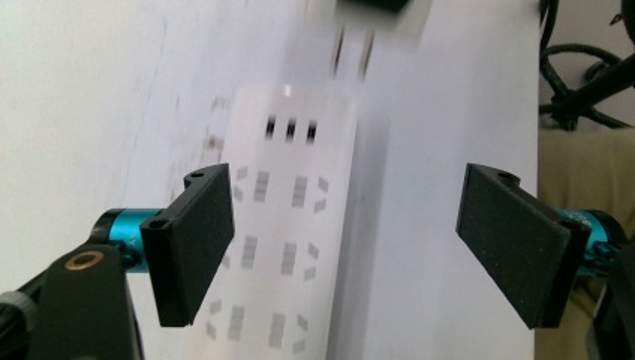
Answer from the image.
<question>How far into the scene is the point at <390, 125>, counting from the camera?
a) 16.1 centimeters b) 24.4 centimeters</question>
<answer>b)</answer>
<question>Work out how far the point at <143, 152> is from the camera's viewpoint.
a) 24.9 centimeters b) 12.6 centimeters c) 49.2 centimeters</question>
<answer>a)</answer>
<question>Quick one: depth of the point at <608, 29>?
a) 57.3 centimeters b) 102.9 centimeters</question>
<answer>b)</answer>
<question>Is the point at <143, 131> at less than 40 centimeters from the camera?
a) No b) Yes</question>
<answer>b)</answer>
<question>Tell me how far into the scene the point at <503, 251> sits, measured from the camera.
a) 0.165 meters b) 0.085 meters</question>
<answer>b)</answer>
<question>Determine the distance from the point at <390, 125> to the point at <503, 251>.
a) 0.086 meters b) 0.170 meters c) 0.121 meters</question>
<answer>b)</answer>
